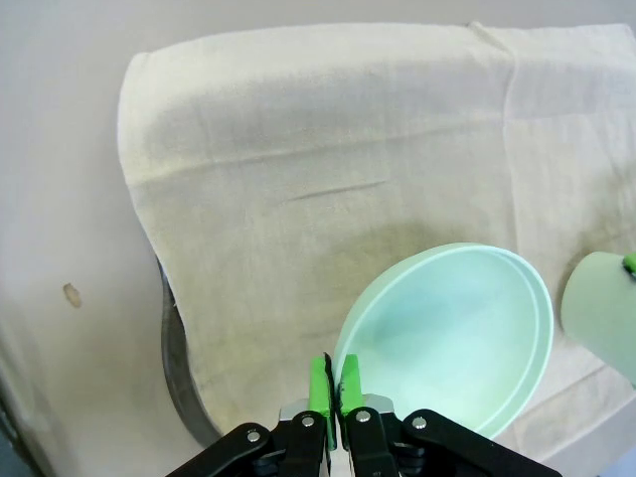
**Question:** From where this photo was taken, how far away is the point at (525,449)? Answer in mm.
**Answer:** 240 mm

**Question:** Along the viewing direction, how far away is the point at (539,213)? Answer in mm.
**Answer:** 222 mm

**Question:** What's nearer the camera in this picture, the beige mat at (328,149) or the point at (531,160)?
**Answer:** The beige mat at (328,149)

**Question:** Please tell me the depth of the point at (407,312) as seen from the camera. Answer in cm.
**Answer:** 15.9 cm

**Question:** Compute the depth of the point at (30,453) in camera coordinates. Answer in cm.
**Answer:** 16.4 cm

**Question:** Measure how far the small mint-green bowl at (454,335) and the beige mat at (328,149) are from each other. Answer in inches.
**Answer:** 4.4 in

